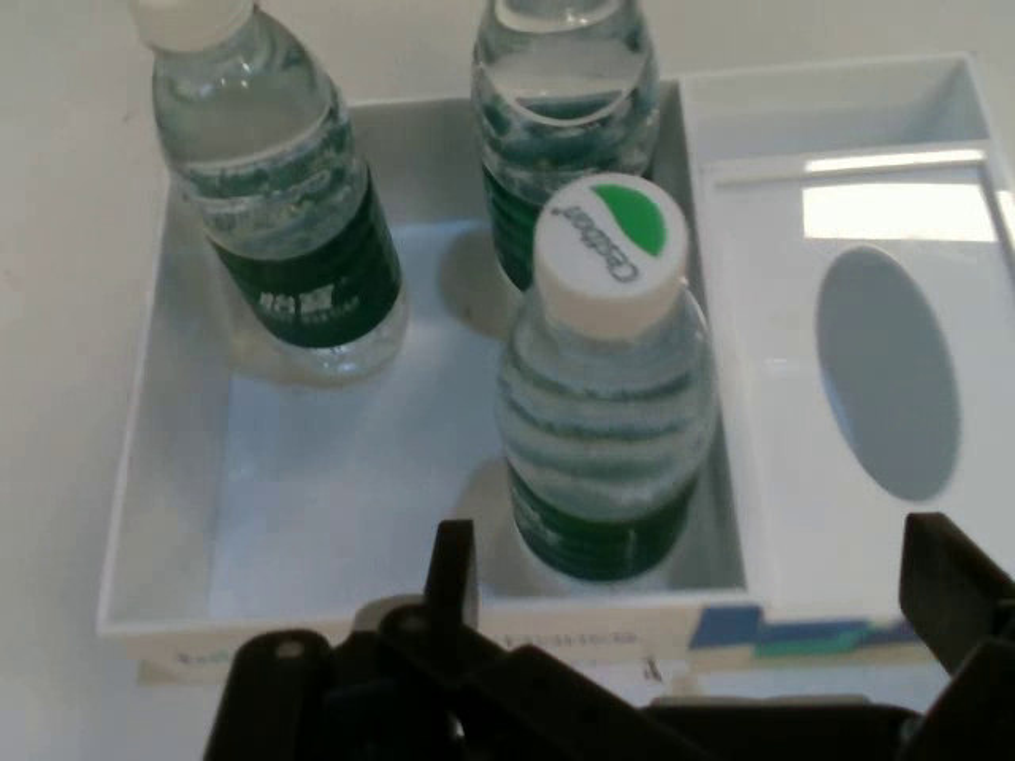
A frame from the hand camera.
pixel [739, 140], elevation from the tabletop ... 4.5 cm.
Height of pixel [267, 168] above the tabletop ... 13.5 cm.
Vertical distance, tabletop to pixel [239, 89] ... 15.9 cm.
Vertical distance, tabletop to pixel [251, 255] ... 10.0 cm.
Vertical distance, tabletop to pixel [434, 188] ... 2.7 cm.
